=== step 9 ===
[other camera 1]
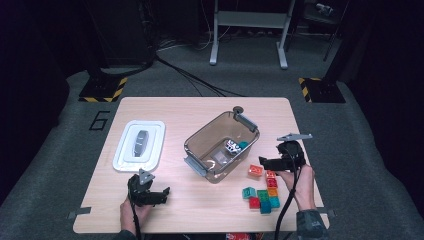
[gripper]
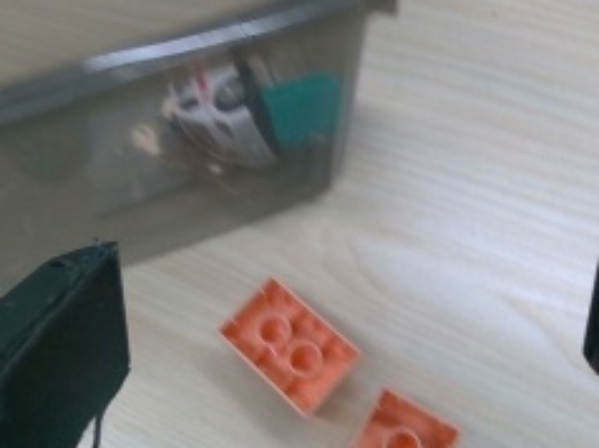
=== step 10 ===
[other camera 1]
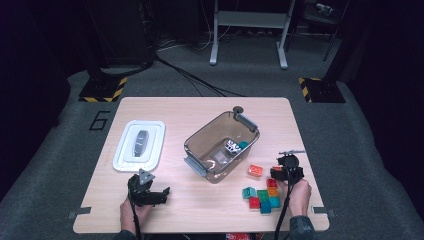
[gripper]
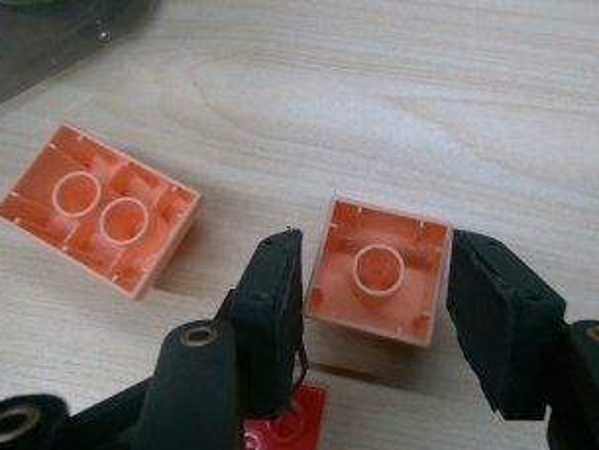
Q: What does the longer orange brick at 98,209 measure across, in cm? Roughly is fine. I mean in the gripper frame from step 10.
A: 3cm
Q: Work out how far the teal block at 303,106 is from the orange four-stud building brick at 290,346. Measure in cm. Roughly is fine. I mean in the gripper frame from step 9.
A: Estimated: 9cm.
